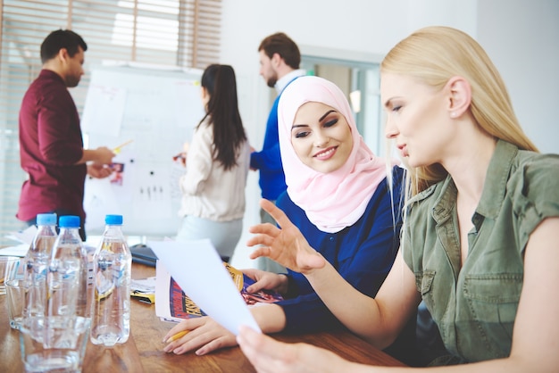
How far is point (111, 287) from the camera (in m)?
1.094
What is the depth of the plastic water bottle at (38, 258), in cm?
102.9
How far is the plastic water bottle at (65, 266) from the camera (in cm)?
98.2
